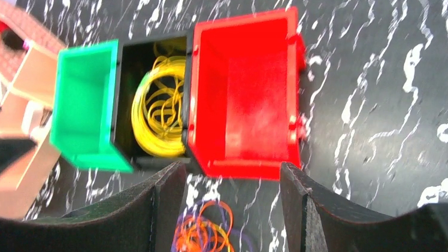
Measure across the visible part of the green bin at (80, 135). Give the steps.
Physical size ≈ 18.1 cm
Edges: (79, 47), (93, 168)
Size in the image = √((93 − 79)² + (168 − 47)²) = 122 px
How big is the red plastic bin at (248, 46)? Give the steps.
Physical size ≈ 18.5 cm
Edges: (243, 178), (249, 14)
Size in the image = √((249 − 243)² + (178 − 14)²) = 164 px
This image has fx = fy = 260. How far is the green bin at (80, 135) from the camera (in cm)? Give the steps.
Depth = focal length × physical size / size in the image = 260 × 18.1 / 122 = 38.6 cm
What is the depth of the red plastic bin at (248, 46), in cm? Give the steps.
Depth = focal length × physical size / size in the image = 260 × 18.5 / 164 = 29.3 cm
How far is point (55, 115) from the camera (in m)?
0.382
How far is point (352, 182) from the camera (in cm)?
29.9
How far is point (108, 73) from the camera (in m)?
0.454
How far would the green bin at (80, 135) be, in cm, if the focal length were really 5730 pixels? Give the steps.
Depth = focal length × physical size / size in the image = 5730 × 18.1 / 122 = 850.1 cm
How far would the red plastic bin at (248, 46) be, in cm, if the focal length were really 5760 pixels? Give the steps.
Depth = focal length × physical size / size in the image = 5760 × 18.5 / 164 = 649.8 cm
